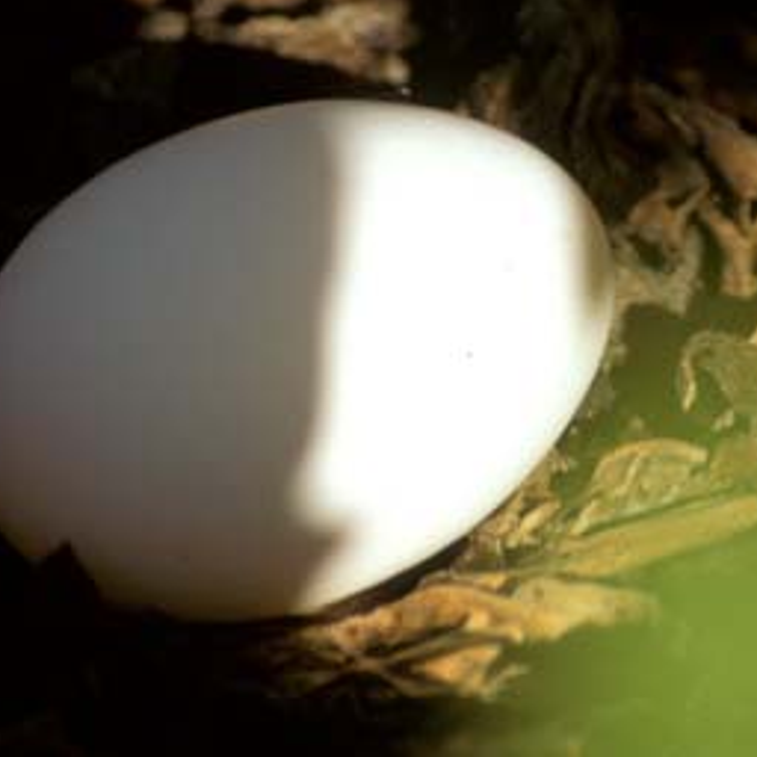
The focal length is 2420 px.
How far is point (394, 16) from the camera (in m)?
0.267
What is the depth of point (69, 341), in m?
0.210
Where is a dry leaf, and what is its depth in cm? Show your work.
Position in the image: (447, 634)
Endpoints: (270, 666), (649, 598)
Span in the image = √((649 - 270)² + (666 - 598)²) = 385 px
Actual span ≈ 3.5 cm
Distance from the camera = focal length × actual span / span in the image = 2420 × 3.5 / 385 = 22.0 cm
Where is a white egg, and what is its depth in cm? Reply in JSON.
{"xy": [285, 356], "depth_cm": 20.7}
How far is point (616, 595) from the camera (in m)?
0.220
